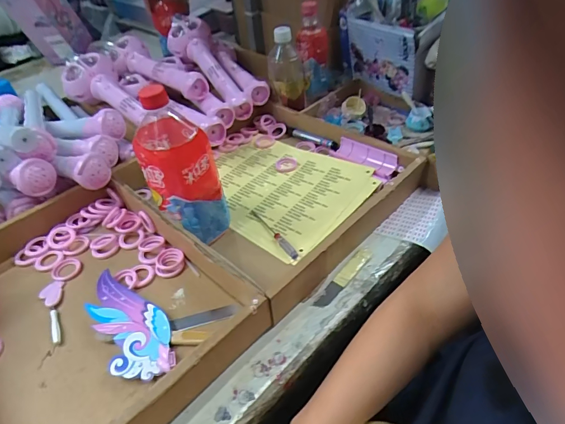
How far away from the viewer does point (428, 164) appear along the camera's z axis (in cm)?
59.9

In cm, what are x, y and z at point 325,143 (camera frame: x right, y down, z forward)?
(8.0, -12.7, 70.7)

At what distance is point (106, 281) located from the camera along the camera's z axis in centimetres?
48.8

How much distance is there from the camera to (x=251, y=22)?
3.213ft

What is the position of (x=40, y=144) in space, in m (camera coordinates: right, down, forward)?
(-0.350, -0.097, 0.553)

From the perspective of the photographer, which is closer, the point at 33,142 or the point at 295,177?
the point at 33,142

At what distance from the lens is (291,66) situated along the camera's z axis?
0.76 m

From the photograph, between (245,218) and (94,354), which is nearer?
(94,354)

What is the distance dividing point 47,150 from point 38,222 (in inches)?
4.24

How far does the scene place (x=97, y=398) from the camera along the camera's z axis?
39.6 centimetres

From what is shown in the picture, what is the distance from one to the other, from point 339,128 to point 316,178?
0.14 meters

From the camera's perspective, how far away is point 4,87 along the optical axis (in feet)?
2.54

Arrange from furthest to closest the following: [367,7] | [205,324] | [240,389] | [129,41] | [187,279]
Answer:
[129,41] → [367,7] → [187,279] → [205,324] → [240,389]

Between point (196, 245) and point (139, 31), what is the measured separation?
1.07m

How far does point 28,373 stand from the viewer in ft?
1.38

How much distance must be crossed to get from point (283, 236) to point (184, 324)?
179mm

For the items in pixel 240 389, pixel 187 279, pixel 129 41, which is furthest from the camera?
pixel 129 41

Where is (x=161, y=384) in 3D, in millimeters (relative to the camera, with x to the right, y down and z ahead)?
(-109, 156, 347)

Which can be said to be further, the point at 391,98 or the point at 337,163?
the point at 391,98

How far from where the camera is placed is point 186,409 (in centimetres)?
38.6

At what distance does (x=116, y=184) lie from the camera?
1.945 feet

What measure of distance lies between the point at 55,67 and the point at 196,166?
2.762ft

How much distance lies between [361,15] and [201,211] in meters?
0.52
